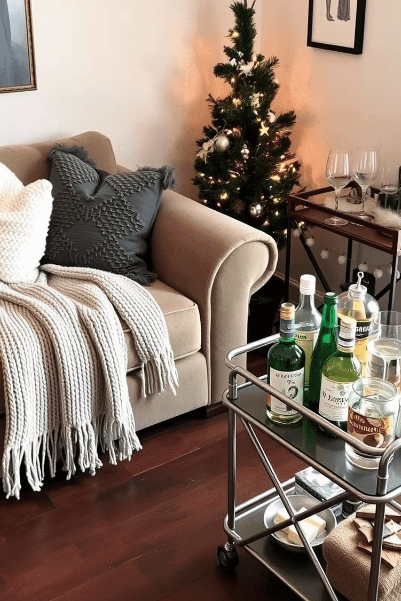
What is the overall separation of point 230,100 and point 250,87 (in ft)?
0.40

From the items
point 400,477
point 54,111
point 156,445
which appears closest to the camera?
point 400,477

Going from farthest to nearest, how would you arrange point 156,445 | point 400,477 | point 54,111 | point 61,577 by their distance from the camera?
1. point 54,111
2. point 156,445
3. point 61,577
4. point 400,477

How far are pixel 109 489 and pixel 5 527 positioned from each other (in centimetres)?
33

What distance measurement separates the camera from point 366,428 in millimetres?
1570

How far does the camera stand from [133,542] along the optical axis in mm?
2193

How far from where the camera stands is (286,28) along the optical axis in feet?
11.0

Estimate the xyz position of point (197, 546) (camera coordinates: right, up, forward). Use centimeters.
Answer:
(-1, -68, 217)

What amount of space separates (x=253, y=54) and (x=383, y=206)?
3.54 feet

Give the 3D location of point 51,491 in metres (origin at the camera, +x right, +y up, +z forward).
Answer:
(-0.45, -0.58, 2.39)

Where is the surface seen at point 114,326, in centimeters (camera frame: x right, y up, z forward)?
(-26, -8, 233)

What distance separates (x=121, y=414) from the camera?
2358 mm

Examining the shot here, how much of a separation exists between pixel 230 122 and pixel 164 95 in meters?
0.40

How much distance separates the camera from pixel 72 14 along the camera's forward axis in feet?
9.81

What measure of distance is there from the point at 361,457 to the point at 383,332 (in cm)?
31

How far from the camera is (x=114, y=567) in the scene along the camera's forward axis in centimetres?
211

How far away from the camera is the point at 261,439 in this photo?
2636 mm

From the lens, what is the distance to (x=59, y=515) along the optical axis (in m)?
2.29

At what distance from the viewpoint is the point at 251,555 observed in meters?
2.07

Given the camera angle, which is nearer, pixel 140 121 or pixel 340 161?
pixel 340 161

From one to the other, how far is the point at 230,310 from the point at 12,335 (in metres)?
0.74

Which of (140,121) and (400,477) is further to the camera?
(140,121)

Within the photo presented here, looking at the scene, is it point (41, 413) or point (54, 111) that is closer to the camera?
point (41, 413)
